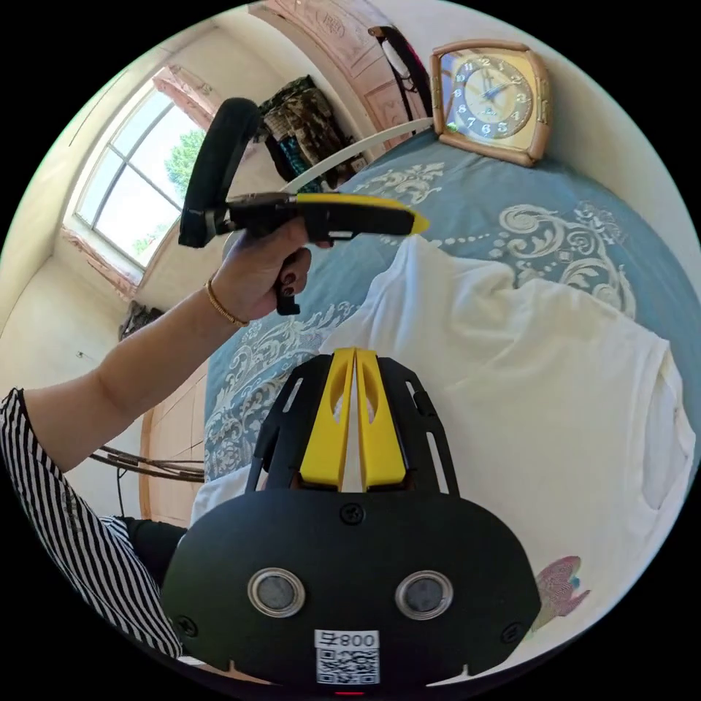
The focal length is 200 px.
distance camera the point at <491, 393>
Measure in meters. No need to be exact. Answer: Approximately 0.16 metres.
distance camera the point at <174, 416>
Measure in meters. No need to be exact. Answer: Approximately 1.78 metres.
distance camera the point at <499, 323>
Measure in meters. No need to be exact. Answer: Approximately 0.18 metres.
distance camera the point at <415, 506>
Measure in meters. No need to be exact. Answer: Approximately 0.05 metres.
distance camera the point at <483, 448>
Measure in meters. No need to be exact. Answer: Approximately 0.15 metres.
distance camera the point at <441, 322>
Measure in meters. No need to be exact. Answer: Approximately 0.21 metres.
